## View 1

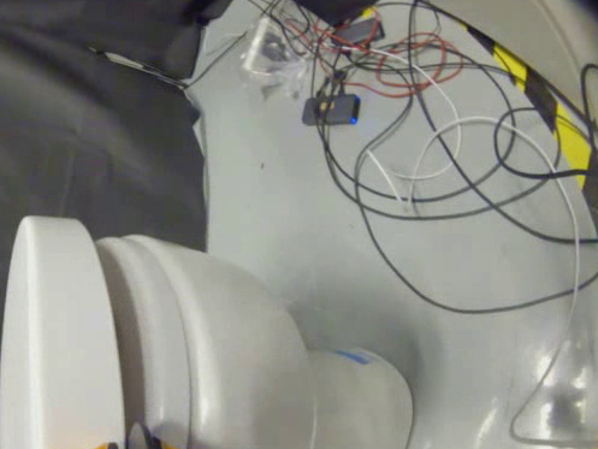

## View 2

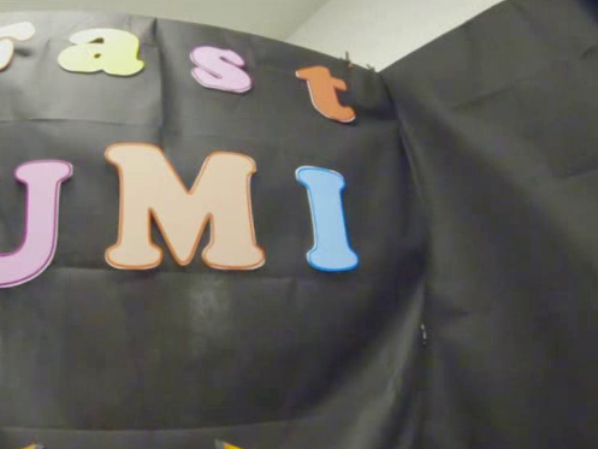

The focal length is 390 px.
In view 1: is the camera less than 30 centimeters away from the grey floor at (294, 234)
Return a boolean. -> false
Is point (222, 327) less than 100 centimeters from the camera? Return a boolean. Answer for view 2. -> true
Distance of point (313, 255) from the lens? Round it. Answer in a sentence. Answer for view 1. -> That's 63 centimeters.
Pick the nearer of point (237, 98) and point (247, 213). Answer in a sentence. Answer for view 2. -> Point (247, 213) is closer to the camera.
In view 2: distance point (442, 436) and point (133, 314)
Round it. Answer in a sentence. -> The distance is about 83 centimeters.
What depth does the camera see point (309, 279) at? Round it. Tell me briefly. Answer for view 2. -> About 87 centimeters.
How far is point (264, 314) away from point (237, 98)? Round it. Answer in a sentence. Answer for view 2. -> I'd say 65 centimeters.
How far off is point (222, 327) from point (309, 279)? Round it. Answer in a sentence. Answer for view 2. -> My estimate is 24 centimeters.
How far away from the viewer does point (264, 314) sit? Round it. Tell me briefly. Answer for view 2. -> Roughly 78 centimeters.
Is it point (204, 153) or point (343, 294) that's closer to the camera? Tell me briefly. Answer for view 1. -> Point (343, 294), I think.
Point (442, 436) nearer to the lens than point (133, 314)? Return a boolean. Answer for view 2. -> false
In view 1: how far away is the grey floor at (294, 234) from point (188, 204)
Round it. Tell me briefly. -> About 36 centimeters, straight-line.
